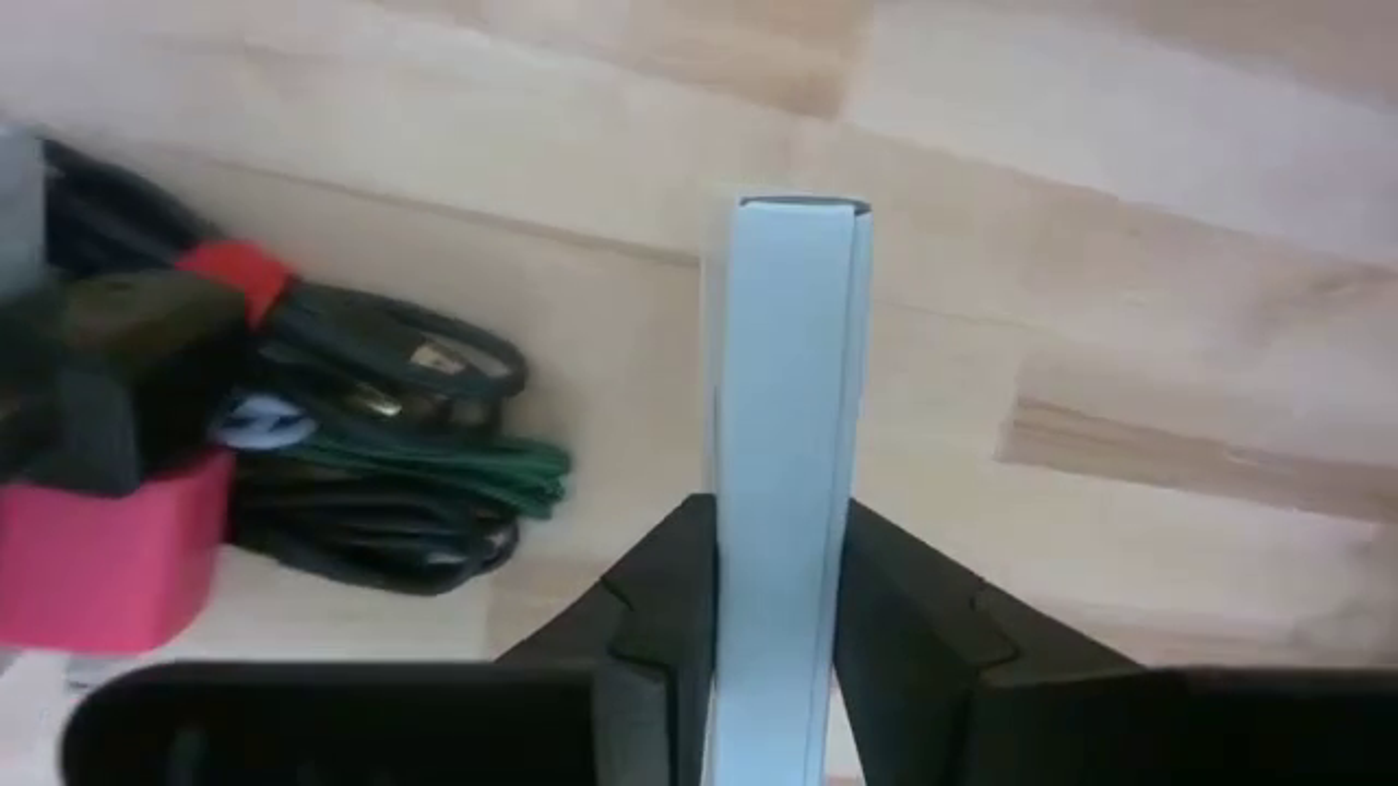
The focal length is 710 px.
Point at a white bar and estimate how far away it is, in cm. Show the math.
Pixel: (789, 293)
Edges: (717, 492), (848, 492)
Span in the image = 848 - 717 = 131 px
True span ≈ 1.6 cm
Distance = focal length × true span / span in the image = 710 × 1.6 / 131 = 8.7 cm
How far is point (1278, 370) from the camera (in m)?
0.242
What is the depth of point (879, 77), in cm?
19.6
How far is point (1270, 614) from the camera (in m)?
0.268
